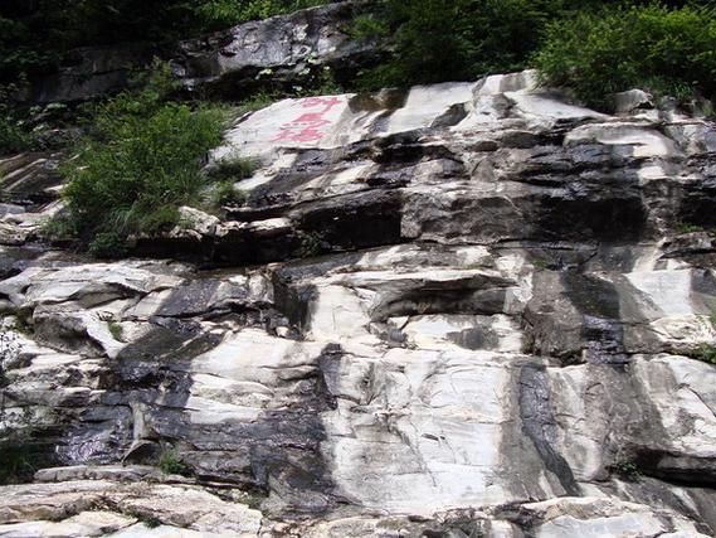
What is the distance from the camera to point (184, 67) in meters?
11.0

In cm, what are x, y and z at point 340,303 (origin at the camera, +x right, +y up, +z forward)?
(-14, -28, 549)

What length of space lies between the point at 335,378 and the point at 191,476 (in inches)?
47.7

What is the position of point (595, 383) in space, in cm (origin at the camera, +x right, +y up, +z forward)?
(158, -76, 451)

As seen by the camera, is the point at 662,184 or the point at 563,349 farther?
the point at 662,184

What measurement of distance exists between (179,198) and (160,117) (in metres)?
1.61

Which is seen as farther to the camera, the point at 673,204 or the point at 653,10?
the point at 653,10

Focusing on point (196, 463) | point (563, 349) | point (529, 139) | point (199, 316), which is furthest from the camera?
point (529, 139)

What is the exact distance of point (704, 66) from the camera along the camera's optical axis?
7.35 m

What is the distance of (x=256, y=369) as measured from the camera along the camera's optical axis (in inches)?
193

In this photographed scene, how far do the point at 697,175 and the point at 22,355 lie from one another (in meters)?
5.92

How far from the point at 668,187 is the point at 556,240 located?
42.5 inches

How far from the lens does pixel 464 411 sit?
14.3ft

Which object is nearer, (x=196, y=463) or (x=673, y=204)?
(x=196, y=463)

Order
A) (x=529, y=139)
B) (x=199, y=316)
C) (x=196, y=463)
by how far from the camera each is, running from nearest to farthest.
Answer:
1. (x=196, y=463)
2. (x=199, y=316)
3. (x=529, y=139)

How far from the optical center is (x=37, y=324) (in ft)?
18.4

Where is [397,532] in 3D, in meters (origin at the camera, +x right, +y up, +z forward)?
(0.20, -1.36, 3.47)

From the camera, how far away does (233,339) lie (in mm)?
5274

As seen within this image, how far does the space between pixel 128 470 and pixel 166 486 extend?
1.15 feet

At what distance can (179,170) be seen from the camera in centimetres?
734

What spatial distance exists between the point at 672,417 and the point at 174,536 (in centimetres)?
301

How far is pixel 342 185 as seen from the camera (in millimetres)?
6725

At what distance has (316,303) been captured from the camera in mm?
5532
